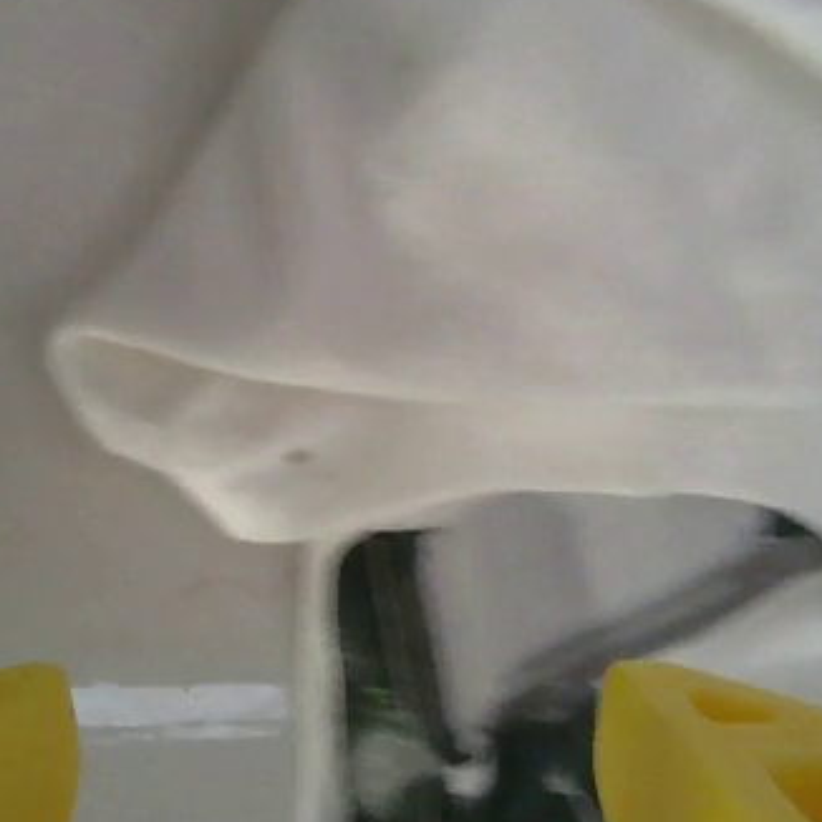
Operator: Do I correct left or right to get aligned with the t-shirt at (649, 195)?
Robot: right
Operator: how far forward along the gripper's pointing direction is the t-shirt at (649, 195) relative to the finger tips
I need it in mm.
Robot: 43
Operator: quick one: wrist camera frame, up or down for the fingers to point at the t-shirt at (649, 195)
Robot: up
